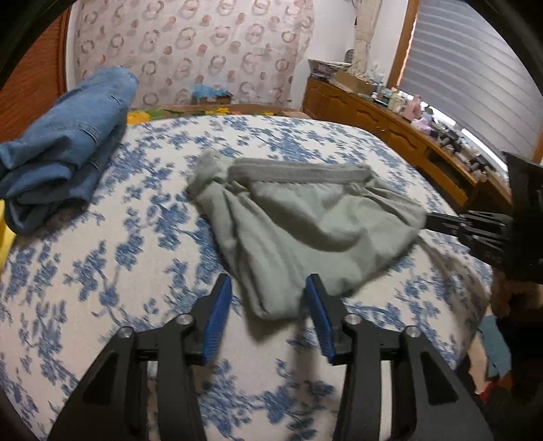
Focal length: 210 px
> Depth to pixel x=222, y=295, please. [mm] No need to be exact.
97
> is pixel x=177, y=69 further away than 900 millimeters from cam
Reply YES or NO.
YES
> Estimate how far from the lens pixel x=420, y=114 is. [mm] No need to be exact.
1122
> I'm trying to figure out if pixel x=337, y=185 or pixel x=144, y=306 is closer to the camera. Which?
pixel x=144, y=306
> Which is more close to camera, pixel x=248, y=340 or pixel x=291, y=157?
pixel x=248, y=340
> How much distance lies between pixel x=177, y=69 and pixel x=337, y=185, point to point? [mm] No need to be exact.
1976
